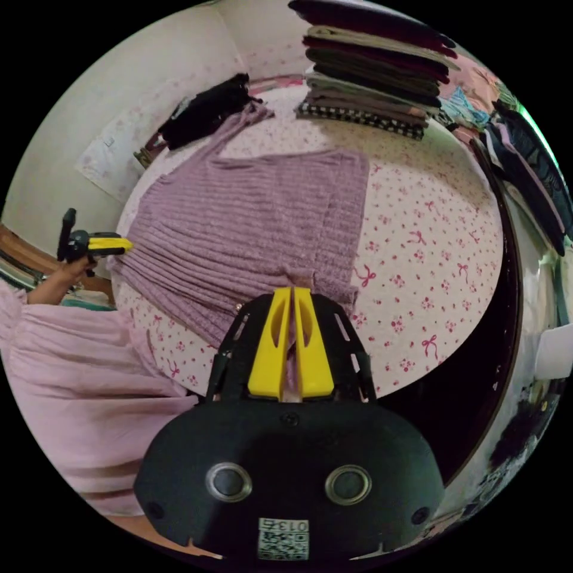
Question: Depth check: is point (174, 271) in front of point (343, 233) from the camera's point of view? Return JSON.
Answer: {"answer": false}

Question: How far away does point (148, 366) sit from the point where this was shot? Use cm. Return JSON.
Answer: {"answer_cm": 26.8}

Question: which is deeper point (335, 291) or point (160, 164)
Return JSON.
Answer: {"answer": "point (160, 164)"}

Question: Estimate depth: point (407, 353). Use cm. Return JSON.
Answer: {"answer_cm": 18.9}

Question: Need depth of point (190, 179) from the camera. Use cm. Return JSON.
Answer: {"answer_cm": 39.3}

